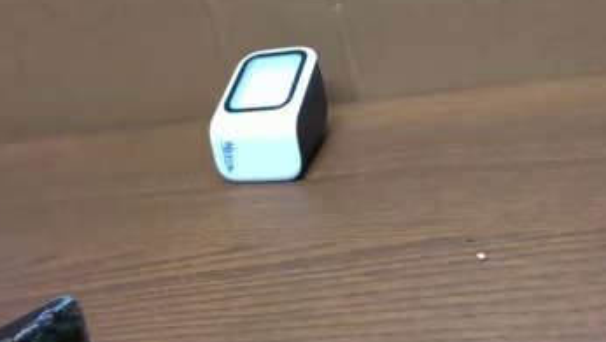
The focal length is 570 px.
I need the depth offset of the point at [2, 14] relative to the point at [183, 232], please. 9.8 inches
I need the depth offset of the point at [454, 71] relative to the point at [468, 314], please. 10.5 inches
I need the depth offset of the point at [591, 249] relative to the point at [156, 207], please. -7.9 inches
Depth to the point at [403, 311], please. 13.8 inches
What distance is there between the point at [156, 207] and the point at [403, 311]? 11.2 inches
